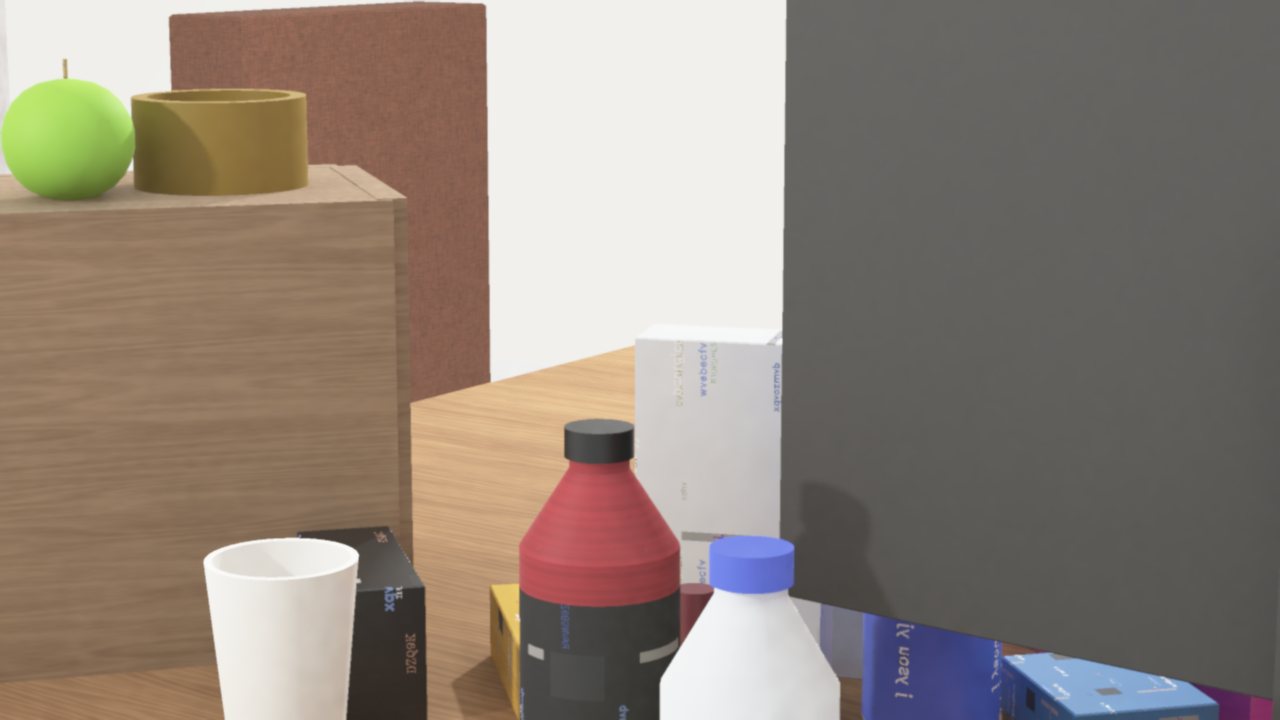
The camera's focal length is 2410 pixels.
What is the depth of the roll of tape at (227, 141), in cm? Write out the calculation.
True size ≈ 8.9 cm
Edge pixels: (135, 144), (306, 140)
Apparent size = sqrt((306 - 135)^2 + (144 - 140)^2) = 171 px
Distance from the camera = focal length * true size / apparent size = 2410 * 8.9 / 171 = 125.4 cm
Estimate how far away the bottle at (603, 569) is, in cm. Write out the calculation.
True size ≈ 6.8 cm
Edge pixels: (519, 569), (679, 569)
Apparent size = 679 - 519 = 160 px
Distance from the camera = focal length * true size / apparent size = 2410 * 6.8 / 160 = 102.4 cm
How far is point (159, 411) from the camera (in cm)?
121.7
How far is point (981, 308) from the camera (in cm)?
101.1
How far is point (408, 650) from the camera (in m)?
1.15
